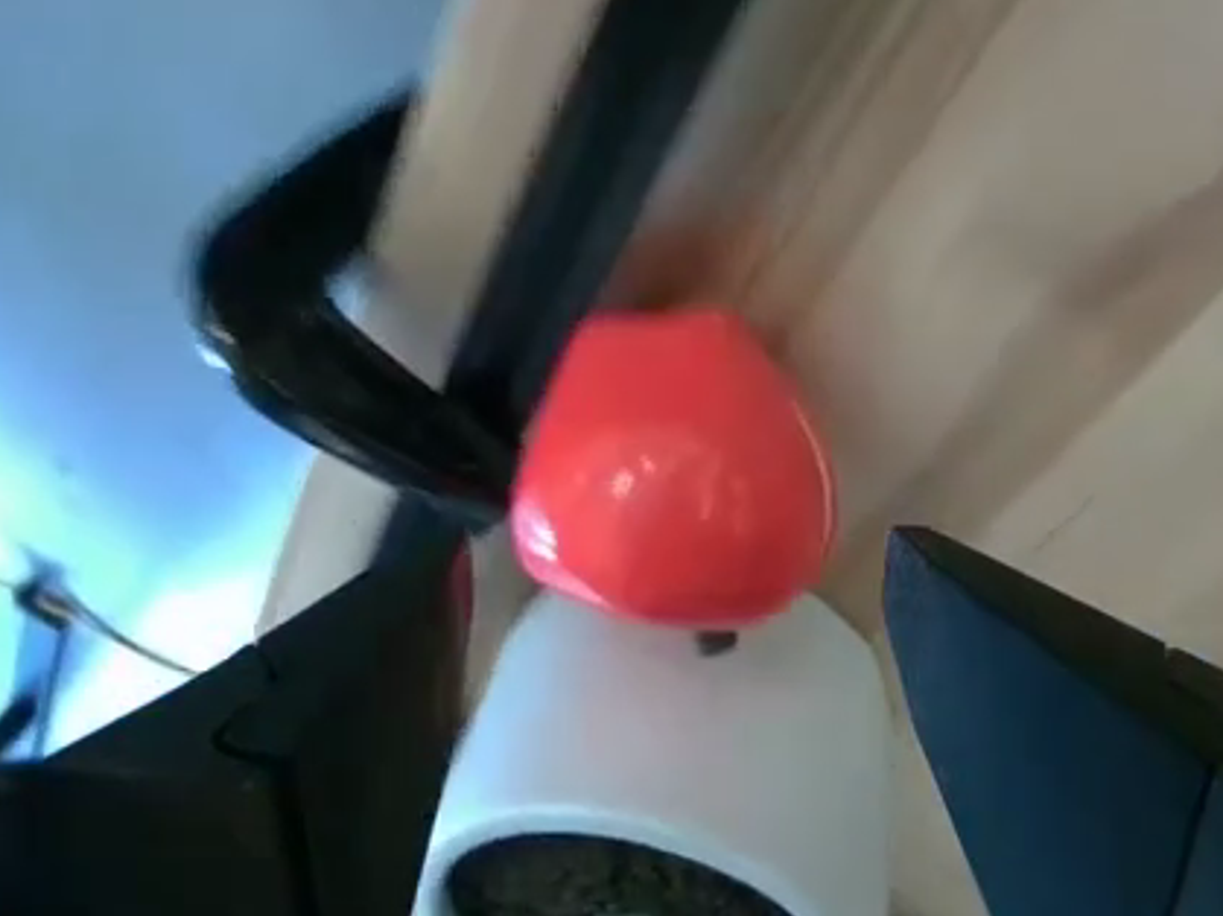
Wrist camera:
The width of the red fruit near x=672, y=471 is 5.5 cm.
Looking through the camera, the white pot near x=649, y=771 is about 17.1 cm away.
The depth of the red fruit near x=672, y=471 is 15.5 cm.
